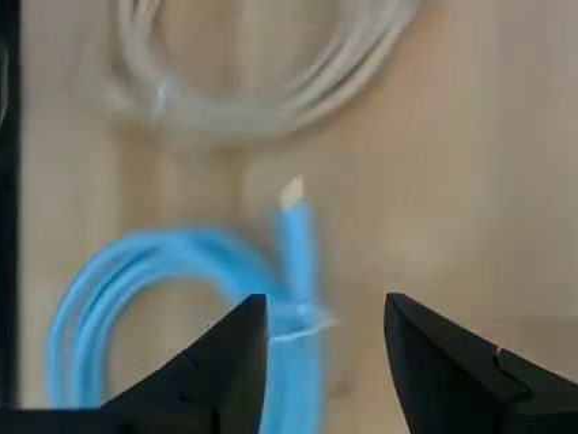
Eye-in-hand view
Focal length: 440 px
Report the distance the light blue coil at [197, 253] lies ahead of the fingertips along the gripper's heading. 8.9 centimeters
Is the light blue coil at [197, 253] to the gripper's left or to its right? Left
